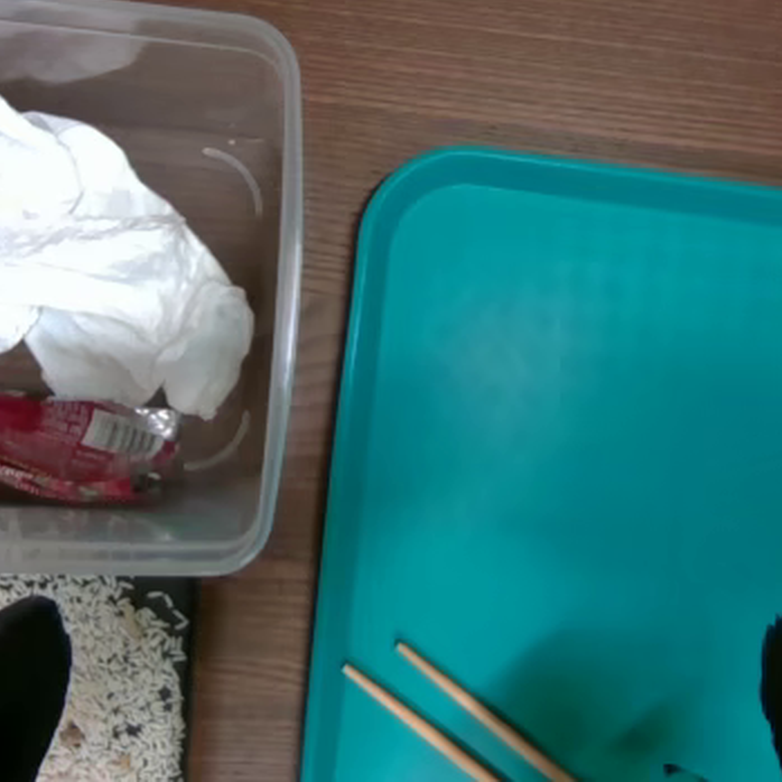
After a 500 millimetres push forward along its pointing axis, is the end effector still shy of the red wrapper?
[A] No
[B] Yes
[A]
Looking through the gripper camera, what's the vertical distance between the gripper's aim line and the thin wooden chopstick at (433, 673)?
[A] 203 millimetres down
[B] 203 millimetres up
[A]
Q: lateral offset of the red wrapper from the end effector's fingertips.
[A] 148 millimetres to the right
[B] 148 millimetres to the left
[B]
